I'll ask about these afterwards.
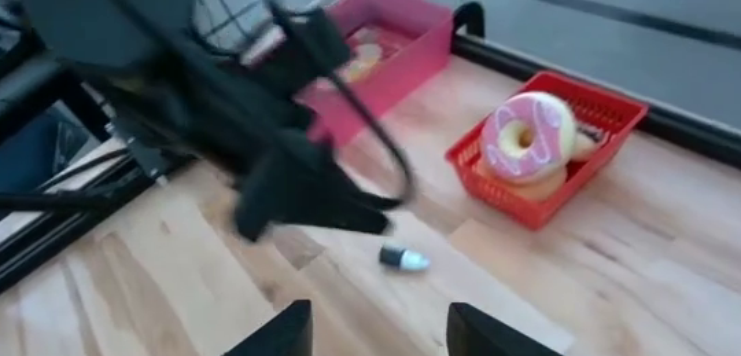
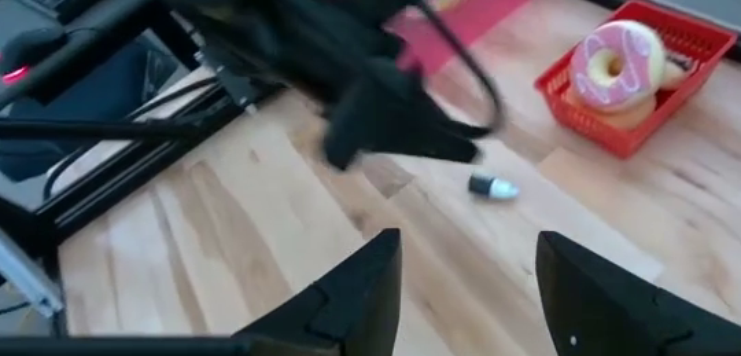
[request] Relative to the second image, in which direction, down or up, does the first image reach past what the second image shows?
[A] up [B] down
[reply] [A]
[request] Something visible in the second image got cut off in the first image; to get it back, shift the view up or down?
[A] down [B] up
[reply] [A]
